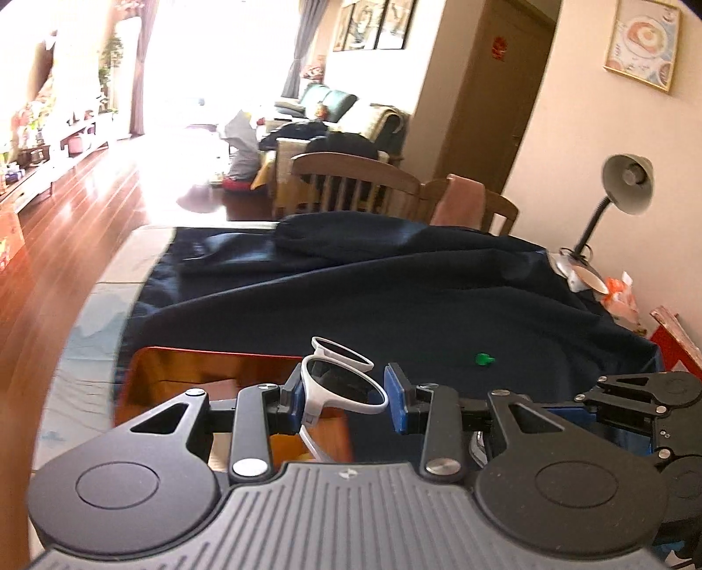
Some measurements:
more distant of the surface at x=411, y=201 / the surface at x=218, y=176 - The surface at x=218, y=176.
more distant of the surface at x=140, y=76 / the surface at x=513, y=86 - The surface at x=140, y=76.
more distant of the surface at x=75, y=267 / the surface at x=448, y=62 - The surface at x=448, y=62.
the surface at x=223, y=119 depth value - 2.19 m.
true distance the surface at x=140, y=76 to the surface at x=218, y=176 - 2.49 m.
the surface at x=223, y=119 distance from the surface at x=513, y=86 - 2.31 m.
